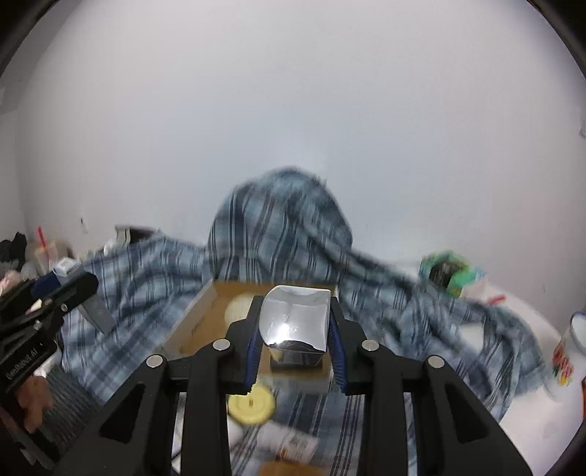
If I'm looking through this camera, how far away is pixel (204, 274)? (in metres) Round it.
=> The depth is 0.42 metres.
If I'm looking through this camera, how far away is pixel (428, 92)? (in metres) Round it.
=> The depth is 0.34 metres.
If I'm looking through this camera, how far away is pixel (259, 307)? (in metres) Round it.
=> The depth is 0.10 metres.
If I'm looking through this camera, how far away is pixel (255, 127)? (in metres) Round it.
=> The depth is 0.45 metres.
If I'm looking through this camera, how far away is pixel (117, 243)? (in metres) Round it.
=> The depth is 0.50 metres.
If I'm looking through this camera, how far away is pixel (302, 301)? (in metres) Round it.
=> The depth is 0.10 metres.
